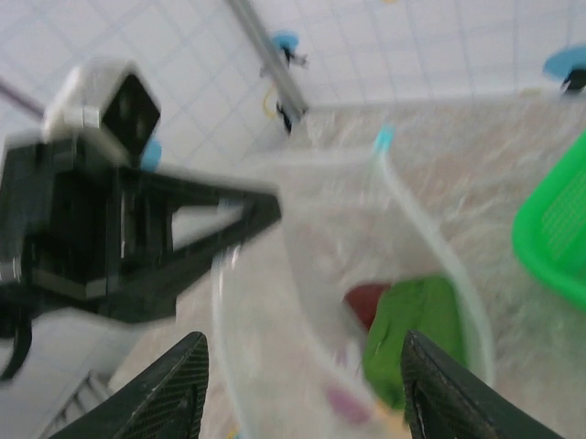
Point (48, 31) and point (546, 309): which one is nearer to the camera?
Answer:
point (546, 309)
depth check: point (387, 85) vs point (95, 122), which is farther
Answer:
point (387, 85)
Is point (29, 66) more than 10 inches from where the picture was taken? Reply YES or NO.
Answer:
YES.
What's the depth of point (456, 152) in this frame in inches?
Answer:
22.3
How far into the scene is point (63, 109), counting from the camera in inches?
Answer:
7.0
